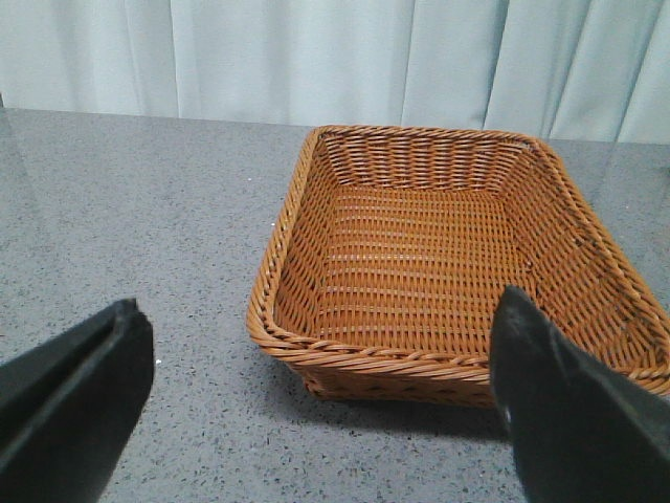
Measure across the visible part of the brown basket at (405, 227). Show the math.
Physical size ≈ 24.4 cm
Edges: (263, 258), (638, 275)
Size in pixels = √((638 - 263)² + (275 - 258)²) = 375 px
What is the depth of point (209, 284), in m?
0.42
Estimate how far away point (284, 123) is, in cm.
73.7
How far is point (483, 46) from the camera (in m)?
0.66
